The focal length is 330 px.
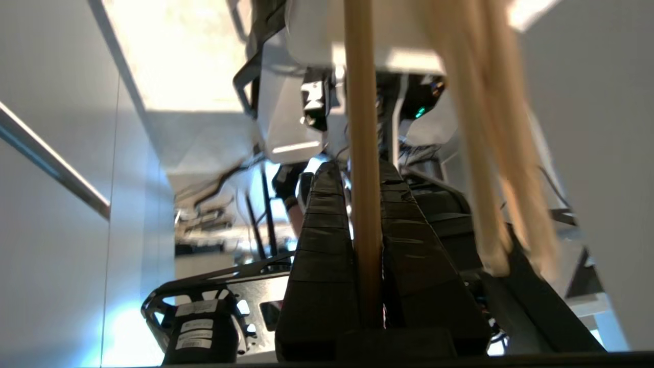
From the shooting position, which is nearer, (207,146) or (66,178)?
(66,178)

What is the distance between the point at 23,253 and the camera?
358 mm

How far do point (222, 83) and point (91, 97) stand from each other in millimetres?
408

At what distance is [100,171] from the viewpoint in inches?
23.43

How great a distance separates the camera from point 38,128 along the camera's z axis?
0.40m

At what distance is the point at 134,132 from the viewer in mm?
818

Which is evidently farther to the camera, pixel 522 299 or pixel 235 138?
pixel 235 138

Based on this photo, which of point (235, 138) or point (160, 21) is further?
point (235, 138)

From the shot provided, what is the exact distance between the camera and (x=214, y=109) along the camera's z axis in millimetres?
1033

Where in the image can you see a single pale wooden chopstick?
(362, 154)

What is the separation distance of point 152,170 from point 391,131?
2.304 feet

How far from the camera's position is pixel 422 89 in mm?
773

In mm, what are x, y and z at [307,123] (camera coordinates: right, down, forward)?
(-40, -152, 778)

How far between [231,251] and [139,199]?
73.82 inches

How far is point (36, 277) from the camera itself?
1.241ft

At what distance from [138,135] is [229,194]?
0.83 meters

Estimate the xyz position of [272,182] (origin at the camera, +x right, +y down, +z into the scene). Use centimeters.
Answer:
(-24.3, -2.7, 155.0)

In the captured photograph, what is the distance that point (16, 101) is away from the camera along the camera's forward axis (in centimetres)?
36.5
